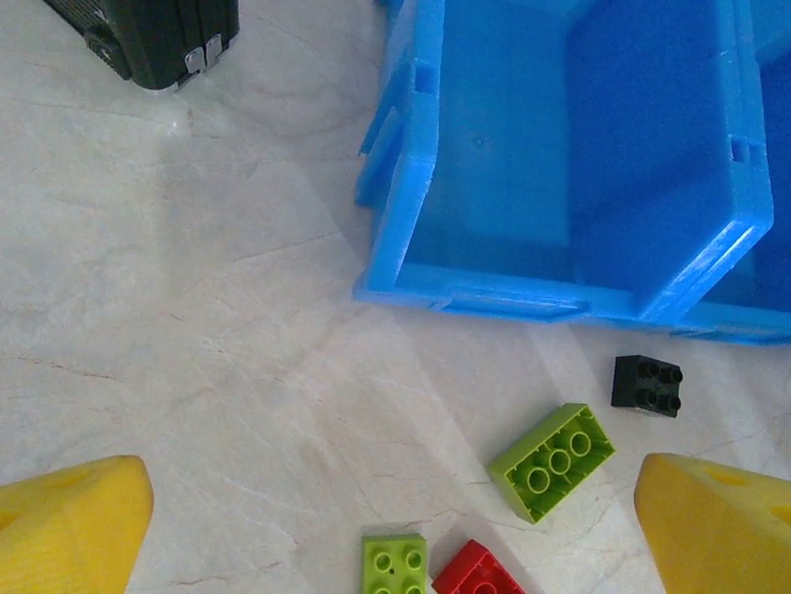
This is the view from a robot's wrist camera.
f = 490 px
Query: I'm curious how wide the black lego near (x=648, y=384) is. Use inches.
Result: ~1.5 in
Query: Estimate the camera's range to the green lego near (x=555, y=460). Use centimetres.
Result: ~26.4 cm
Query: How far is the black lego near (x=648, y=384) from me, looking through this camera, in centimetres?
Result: ~28.6 cm
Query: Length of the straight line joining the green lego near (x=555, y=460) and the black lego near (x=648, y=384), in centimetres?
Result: ~7.6 cm
